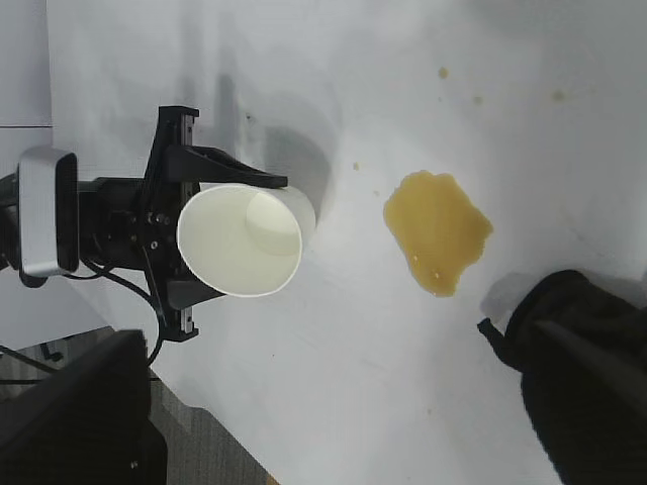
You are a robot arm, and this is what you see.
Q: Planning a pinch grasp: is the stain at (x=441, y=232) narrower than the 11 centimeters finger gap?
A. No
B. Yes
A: B
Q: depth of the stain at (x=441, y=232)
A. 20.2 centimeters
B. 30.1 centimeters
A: B
